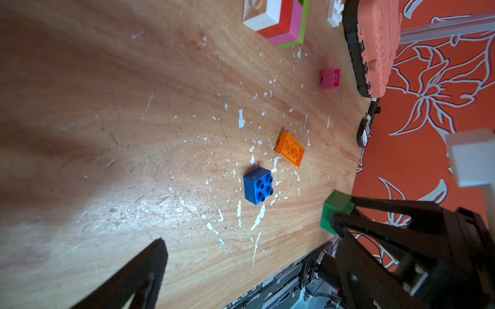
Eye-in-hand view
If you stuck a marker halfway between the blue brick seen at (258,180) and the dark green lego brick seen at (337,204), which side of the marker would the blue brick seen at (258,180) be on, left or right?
left
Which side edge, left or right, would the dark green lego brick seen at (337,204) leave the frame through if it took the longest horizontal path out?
left
